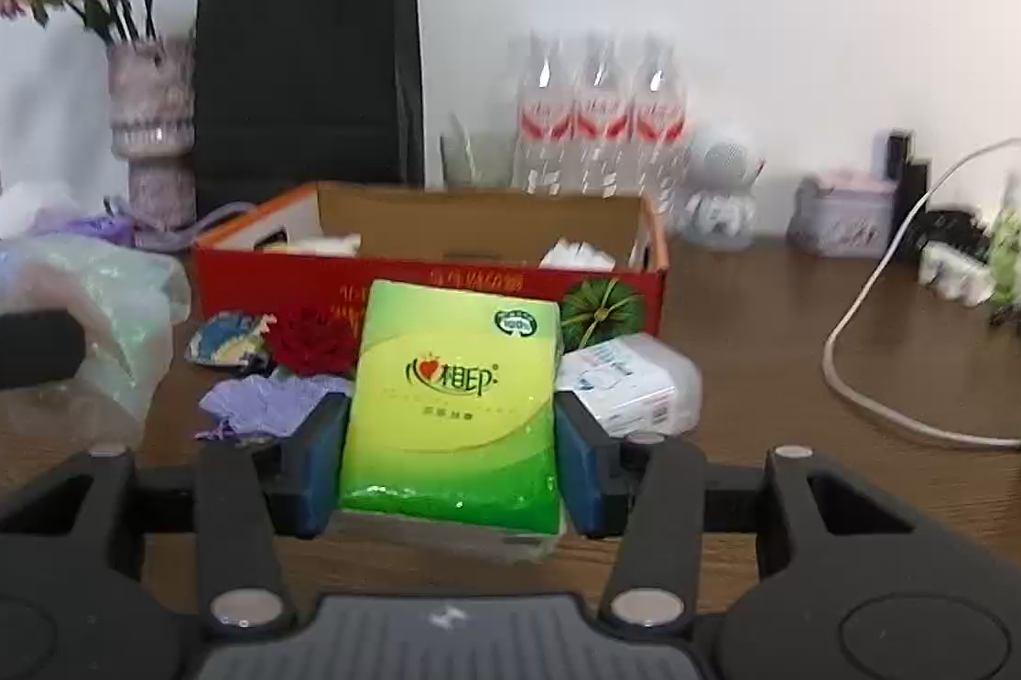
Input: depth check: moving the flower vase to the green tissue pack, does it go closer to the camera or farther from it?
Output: closer
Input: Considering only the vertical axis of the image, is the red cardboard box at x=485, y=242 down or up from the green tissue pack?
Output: up
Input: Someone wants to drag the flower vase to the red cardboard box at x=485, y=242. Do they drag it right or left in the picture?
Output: right
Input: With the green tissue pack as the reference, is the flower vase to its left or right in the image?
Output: left
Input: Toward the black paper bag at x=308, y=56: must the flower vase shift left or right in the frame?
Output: right
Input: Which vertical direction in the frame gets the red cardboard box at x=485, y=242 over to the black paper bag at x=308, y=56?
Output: up
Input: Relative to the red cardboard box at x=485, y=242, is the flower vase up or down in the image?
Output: up
